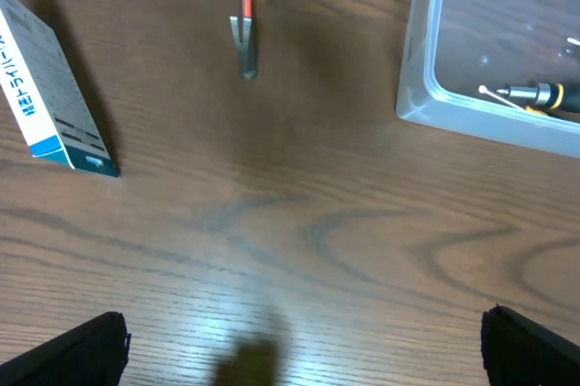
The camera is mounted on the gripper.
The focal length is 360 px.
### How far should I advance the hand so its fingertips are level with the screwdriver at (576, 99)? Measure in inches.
11.2

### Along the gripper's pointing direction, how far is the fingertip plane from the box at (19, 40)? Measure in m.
0.205

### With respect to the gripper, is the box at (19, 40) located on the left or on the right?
left

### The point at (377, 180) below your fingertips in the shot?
no

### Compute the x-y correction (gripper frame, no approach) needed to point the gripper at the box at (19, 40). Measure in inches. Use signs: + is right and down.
(-8.0, -2.5)

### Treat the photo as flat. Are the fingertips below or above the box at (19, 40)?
below

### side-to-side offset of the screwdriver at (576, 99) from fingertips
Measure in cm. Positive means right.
26.5

